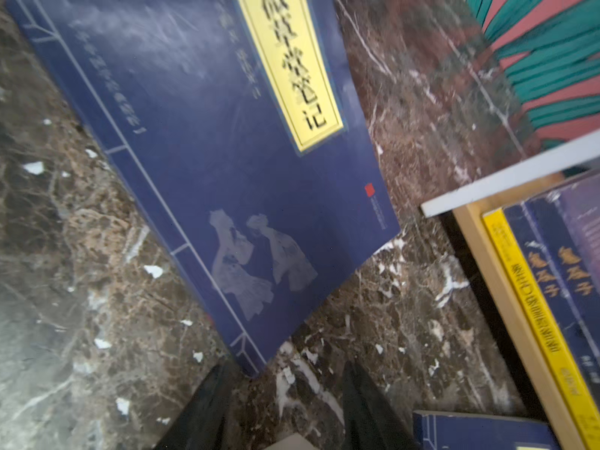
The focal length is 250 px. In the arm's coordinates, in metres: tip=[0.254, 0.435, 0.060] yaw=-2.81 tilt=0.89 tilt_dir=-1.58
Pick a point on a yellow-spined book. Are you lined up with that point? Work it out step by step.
Yellow-spined book: at (536, 330)
Going straight down, the gripper lands at: (250, 366)
Offset right in the picture: about 0.196 m
Offset up in the picture: about 0.015 m
Picture right, in the arm's axes = (cos(yaw), sin(yaw)) = (cos(-2.81), sin(-2.81)) = (-0.946, -0.326)
Picture up, in the arm's axes = (-sin(yaw), cos(yaw)) = (0.326, -0.946)
Move = offset right * picture right + offset up * picture up = 0.196 * (-0.946, -0.326) + 0.015 * (0.326, -0.946) = (-0.181, -0.078) m
Target = tip + move = (0.254, 0.435) + (-0.181, -0.078) = (0.073, 0.357) m
Length of the move = sqrt((-0.181)^2 + (-0.078)^2) = 0.197 m
Lined up (within 0.02 m)? 0.197 >= 0.02, so no
